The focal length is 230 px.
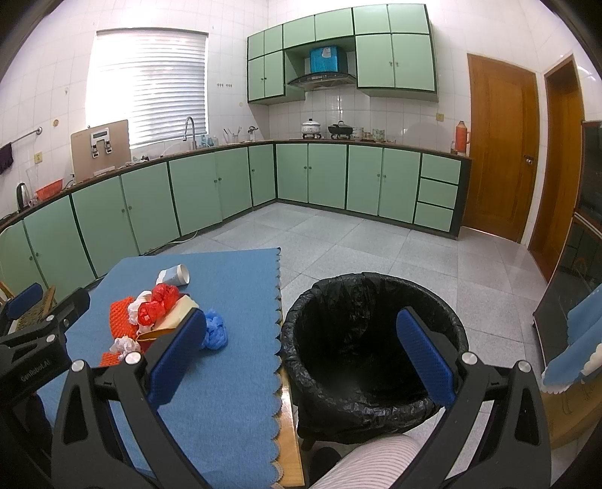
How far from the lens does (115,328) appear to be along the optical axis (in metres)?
0.307

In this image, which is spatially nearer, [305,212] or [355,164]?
[355,164]

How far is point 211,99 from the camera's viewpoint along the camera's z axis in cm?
210.3

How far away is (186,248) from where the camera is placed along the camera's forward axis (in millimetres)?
1759

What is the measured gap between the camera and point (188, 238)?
6.268ft

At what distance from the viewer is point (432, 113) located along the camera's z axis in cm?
181.3

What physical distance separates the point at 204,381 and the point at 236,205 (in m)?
2.128

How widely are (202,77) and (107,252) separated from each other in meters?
2.057

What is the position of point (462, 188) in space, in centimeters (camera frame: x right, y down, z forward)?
(134.9, -48.2, 155.7)

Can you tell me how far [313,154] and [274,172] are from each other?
574mm

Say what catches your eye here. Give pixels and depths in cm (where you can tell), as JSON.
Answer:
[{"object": "blue cloth", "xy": [579, 346]}, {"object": "black-lined trash bin", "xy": [373, 353], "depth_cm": 50.6}]

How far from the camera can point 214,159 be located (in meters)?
1.884

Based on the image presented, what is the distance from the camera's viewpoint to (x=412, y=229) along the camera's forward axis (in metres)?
1.986

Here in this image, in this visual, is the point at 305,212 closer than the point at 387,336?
No

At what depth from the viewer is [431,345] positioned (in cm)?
7.7

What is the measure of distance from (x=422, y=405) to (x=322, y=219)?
2050mm

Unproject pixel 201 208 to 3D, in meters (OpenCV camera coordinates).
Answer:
(-0.908, -0.333, 1.928)

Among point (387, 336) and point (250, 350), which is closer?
point (250, 350)
